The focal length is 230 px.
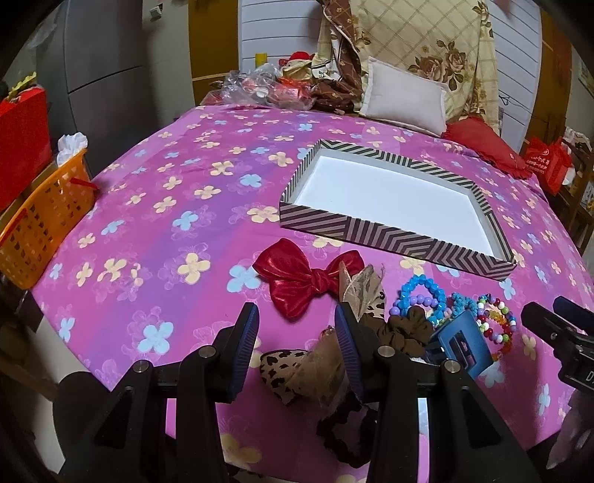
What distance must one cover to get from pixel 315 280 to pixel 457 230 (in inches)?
9.92

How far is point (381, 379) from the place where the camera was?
6.6 cm

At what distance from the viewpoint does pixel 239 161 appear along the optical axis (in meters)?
0.40

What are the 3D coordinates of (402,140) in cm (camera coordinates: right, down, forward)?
(29.0, -30.1, 53.0)

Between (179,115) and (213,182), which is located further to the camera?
(179,115)

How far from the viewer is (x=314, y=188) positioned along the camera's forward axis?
1.111 feet

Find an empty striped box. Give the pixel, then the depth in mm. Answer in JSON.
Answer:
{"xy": [386, 237], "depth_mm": 241}

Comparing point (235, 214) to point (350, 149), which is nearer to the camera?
point (235, 214)

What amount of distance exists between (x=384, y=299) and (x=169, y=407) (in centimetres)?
22.3

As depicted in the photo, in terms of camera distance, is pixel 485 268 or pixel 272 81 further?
pixel 272 81

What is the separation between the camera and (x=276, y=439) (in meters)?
0.13

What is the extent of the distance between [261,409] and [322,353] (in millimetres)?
68

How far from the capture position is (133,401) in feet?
0.15

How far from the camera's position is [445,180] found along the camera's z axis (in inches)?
14.44

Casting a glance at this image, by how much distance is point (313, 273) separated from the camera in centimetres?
21.0

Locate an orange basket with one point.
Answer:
(41,219)

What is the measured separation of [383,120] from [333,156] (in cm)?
61.5

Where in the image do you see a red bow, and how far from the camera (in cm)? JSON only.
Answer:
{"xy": [301, 279], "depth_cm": 20.6}

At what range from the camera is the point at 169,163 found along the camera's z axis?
1.375 ft

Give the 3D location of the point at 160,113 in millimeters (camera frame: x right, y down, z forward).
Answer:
(-1011, -1006, 1244)
